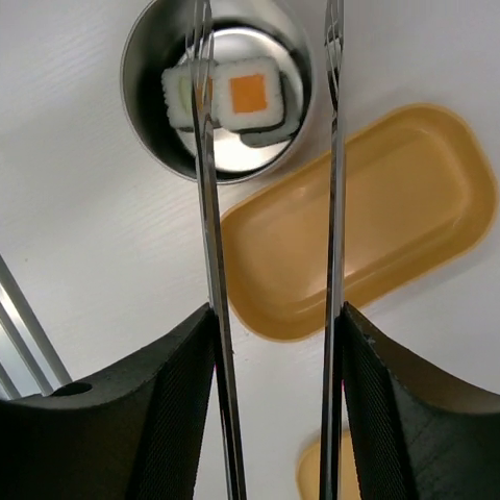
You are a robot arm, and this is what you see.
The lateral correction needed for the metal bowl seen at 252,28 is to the left.
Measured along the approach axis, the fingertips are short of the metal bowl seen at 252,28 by 0.215 meters.
